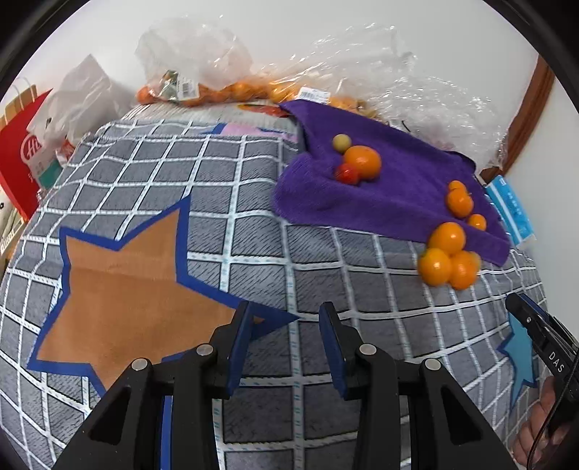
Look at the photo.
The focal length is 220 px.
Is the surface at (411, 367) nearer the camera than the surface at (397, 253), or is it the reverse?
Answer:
The surface at (411, 367)
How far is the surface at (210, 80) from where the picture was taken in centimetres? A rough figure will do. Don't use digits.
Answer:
Twenty-four centimetres
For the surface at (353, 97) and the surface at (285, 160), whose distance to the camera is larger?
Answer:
The surface at (353, 97)
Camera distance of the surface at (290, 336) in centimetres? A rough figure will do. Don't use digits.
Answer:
Twelve centimetres
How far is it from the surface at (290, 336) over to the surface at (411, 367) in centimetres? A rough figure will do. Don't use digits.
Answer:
Seven centimetres
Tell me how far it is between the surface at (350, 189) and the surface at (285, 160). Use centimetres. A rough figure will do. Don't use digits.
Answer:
Nine centimetres
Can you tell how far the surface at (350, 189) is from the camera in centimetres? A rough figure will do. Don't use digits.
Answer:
Sixteen centimetres
